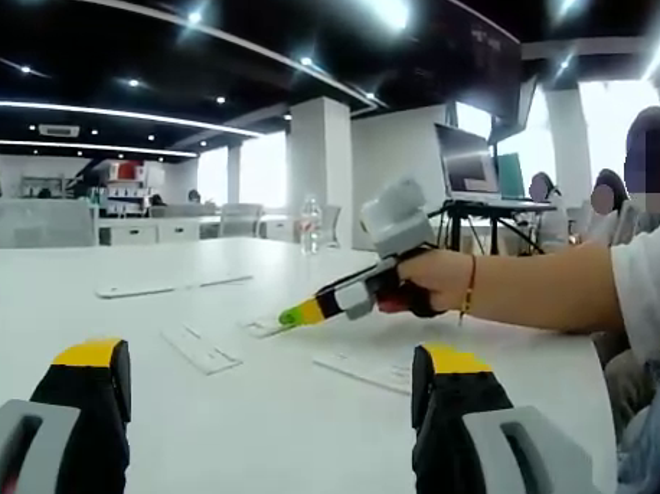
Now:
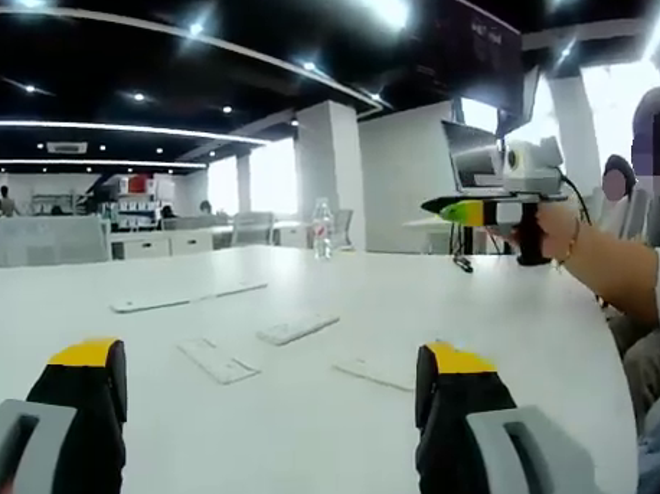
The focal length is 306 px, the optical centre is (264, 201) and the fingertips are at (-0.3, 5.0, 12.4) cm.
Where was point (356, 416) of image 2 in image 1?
[337, 411]
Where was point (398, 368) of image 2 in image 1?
[378, 365]
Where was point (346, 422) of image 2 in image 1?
[326, 416]
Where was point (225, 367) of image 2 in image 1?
[208, 358]
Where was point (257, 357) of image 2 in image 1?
[241, 349]
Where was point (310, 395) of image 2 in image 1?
[292, 388]
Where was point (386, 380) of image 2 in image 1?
[367, 377]
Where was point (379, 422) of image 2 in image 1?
[359, 418]
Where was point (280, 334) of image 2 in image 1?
[264, 327]
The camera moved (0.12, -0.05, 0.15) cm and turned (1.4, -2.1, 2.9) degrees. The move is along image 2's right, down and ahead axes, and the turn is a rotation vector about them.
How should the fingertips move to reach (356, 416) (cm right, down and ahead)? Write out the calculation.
Match in image 1: (337, 411)
Lens distortion: too large to triangulate
Depth ≈ 16.3 cm
Right of the camera ≈ 6.3 cm
Down from the camera ≈ 14.7 cm
Offset = (right, down, depth) − fingertips = (6.3, 14.7, 16.3) − (-0.3, 5.0, 12.4) = (6.6, 9.7, 3.9) cm
Would closing now pinch that exact spot? no
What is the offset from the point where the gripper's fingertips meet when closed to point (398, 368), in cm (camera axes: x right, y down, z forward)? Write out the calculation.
Match in image 1: (378, 365)
Lens distortion: too large to triangulate
Depth ≈ 22.0 cm
Right of the camera ≈ 11.8 cm
Down from the camera ≈ 14.7 cm
Offset = (right, down, depth) − fingertips = (11.8, 14.7, 22.0) − (-0.3, 5.0, 12.4) = (12.1, 9.7, 9.6) cm
Would closing now pinch that exact spot? no
